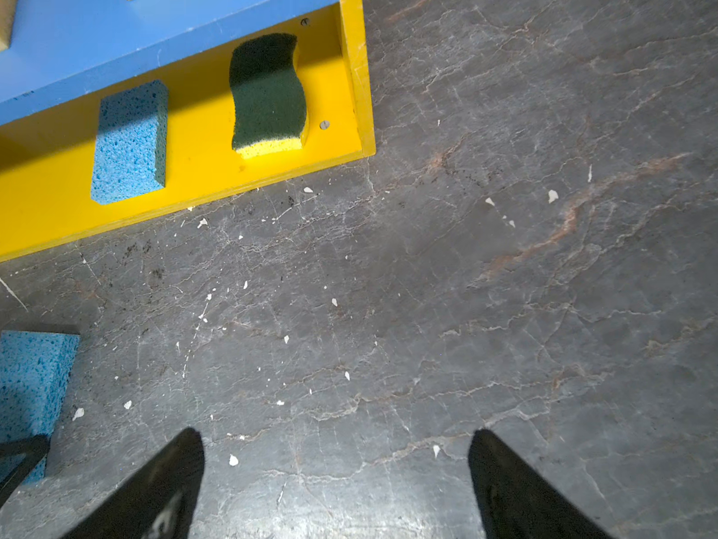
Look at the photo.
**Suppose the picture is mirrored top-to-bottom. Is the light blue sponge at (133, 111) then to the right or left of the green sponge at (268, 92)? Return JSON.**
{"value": "left"}

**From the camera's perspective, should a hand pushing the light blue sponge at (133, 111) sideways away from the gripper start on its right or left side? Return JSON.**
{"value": "right"}

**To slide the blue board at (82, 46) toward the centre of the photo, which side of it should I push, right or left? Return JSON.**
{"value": "left"}

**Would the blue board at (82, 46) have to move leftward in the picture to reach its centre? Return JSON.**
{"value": "no"}

